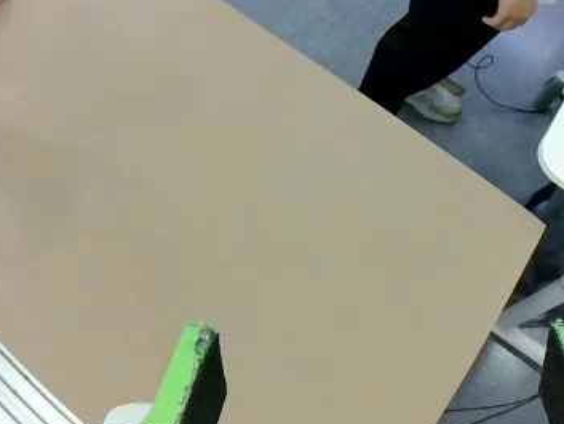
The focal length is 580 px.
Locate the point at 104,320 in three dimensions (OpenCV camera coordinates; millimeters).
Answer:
(-223, 135, 693)

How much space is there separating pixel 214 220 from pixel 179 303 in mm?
119

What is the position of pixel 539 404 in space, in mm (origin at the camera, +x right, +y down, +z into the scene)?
(755, 587, 1549)

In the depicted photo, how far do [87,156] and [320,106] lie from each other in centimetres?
34.2

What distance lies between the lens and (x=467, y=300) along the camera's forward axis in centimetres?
73.7

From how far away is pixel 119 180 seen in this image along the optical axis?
76.5 cm

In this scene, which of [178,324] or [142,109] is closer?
[178,324]

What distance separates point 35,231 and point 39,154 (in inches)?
4.48

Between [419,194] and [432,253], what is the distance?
0.287 feet

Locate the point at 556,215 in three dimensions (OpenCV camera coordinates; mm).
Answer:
(804, 14, 1565)

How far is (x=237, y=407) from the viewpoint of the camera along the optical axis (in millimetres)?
667

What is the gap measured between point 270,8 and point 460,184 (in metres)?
1.413

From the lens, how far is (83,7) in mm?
871

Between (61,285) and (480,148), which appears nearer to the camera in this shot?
(61,285)

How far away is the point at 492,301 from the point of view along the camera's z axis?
73.9 centimetres

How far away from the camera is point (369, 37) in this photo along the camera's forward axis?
1989 millimetres

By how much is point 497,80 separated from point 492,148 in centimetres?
29.5

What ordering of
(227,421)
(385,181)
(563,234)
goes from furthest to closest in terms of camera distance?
(563,234), (385,181), (227,421)

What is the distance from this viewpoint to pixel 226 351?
0.691 metres

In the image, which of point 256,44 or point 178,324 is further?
point 256,44

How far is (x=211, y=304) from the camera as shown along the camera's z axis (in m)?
0.712

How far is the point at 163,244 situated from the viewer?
2.418 ft

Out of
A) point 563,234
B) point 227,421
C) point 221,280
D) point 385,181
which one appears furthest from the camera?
point 563,234
